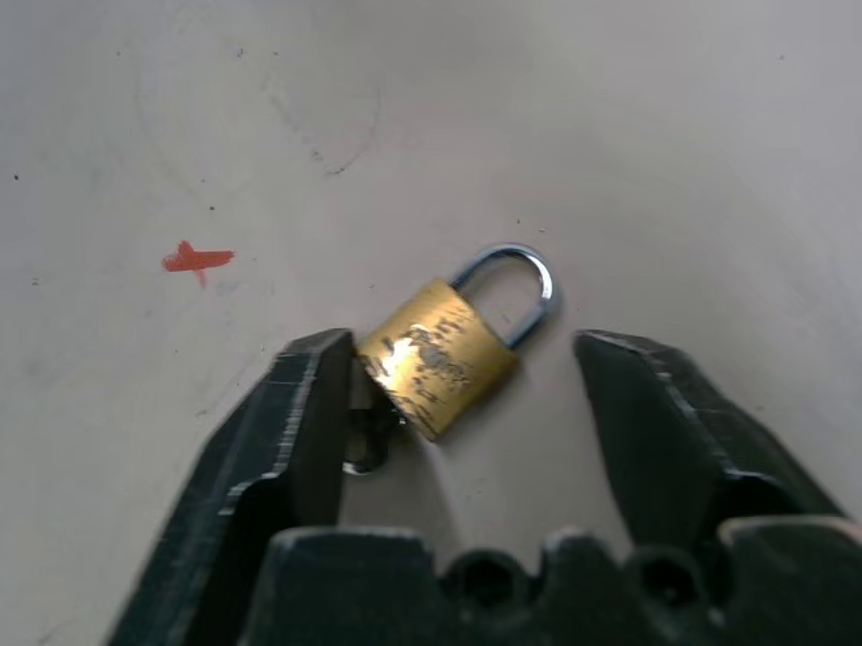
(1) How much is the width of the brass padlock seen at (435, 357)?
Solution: Around 2.3 centimetres, I'd say.
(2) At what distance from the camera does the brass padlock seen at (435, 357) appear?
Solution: Close to 9.7 centimetres.
